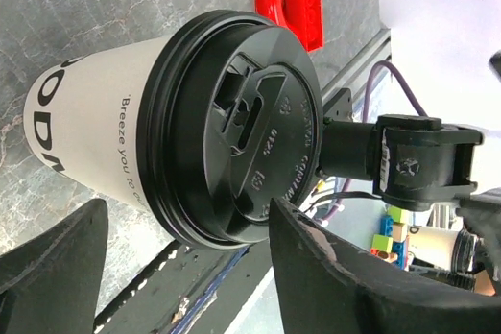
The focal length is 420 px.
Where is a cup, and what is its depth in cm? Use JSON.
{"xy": [172, 120], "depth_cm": 12.7}
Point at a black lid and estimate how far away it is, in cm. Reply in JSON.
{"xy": [237, 144], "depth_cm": 14.2}
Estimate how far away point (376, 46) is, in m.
0.62
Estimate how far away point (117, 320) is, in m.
0.27
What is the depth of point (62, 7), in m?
0.22
